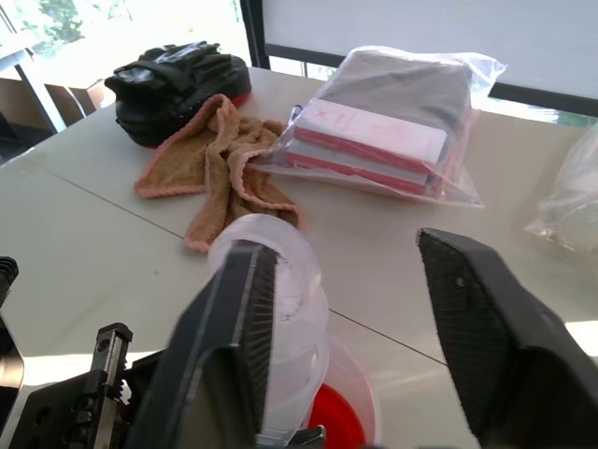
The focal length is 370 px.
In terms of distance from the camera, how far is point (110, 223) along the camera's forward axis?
457mm

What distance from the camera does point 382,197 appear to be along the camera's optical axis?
0.434m

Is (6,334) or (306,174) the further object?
(306,174)

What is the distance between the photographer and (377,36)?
0.814 meters

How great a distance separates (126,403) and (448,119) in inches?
16.76

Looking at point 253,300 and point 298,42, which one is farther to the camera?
point 298,42

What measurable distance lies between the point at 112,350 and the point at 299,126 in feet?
1.074

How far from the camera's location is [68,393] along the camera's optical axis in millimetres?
132

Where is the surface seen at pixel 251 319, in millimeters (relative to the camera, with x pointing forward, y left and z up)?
(68, 9, -18)

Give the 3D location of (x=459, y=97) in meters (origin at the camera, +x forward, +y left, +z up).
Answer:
(0.460, -0.204, 0.156)

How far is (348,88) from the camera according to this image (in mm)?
483

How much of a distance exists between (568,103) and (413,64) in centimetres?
38.7

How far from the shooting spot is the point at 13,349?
0.387ft

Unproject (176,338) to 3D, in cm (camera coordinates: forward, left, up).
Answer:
(6.4, 2.1, -2.1)

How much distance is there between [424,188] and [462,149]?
2.84 inches

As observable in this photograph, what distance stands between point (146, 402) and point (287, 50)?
1030mm

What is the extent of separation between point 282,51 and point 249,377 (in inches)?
40.54

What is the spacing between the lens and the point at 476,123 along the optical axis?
0.521 m

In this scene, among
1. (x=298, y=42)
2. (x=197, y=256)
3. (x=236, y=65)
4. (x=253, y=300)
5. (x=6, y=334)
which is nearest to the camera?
(x=253, y=300)

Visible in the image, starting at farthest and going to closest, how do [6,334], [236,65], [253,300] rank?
[236,65] → [6,334] → [253,300]

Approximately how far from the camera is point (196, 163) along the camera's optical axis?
479mm

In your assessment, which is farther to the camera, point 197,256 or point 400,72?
point 400,72

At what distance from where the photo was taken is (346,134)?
0.412 meters
